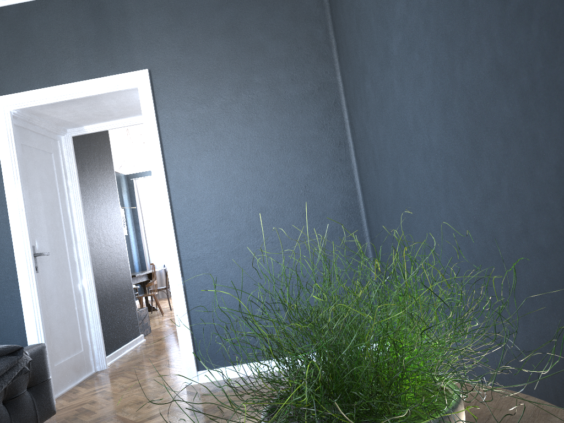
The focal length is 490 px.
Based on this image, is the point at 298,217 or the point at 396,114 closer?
the point at 396,114

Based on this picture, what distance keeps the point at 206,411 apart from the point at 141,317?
133 inches

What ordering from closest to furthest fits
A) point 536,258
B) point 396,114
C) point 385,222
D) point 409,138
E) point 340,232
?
point 536,258 → point 409,138 → point 396,114 → point 385,222 → point 340,232

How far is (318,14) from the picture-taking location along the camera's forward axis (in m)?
3.51

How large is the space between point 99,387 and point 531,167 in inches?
147

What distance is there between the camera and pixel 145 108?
11.5 feet

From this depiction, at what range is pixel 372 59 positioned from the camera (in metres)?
2.29

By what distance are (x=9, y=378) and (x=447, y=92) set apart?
221 centimetres

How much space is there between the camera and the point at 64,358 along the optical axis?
3952 millimetres

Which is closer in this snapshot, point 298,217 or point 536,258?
point 536,258

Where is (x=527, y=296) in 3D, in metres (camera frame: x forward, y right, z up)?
(1.06, 0.53, -0.17)

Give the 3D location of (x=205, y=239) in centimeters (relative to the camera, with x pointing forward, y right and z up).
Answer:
(350, -55, -15)

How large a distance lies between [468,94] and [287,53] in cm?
251

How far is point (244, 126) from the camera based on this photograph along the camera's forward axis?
11.5ft

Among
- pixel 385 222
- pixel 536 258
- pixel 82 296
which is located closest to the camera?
pixel 536 258

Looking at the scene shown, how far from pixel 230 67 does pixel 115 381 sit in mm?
2611

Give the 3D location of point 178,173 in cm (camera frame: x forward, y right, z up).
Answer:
(352, -75, 33)

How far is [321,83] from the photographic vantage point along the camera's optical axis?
3.49m

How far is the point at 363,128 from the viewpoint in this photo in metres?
2.91

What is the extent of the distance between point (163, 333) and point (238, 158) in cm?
326

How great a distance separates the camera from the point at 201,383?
3.44 meters

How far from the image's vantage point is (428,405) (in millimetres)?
496

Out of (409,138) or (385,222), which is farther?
(385,222)
